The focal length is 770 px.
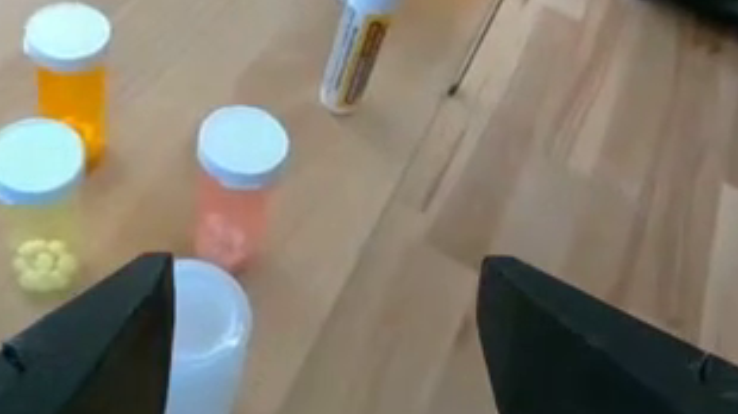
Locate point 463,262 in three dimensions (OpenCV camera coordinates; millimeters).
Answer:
(55, 33, 480)

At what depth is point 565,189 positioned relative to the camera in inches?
21.25

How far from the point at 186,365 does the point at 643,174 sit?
1.496ft

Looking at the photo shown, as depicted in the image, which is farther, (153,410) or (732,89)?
(732,89)

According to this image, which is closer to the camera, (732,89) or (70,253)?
(70,253)

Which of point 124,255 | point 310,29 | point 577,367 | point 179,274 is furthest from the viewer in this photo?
point 310,29

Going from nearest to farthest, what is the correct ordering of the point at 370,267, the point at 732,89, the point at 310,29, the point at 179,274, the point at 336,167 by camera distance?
the point at 179,274
the point at 336,167
the point at 310,29
the point at 370,267
the point at 732,89

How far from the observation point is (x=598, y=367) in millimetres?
81

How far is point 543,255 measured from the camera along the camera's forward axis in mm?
500

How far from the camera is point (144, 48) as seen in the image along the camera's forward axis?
1.037ft

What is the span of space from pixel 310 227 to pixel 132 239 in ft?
0.212

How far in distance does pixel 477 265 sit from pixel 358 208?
202mm

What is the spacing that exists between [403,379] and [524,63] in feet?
0.968

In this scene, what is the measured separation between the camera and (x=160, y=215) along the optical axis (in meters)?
0.270

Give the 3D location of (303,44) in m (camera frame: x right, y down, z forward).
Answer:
(-0.030, -0.073, 0.342)

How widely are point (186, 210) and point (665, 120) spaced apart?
0.446 metres

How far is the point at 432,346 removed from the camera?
440mm

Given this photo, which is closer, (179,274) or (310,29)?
(179,274)

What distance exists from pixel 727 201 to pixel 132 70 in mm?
436

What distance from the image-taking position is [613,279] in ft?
1.646

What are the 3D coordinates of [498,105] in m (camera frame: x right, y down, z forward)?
(0.092, -0.074, 0.575)

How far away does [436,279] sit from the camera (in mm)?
468

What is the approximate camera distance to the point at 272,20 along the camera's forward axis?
1.139ft
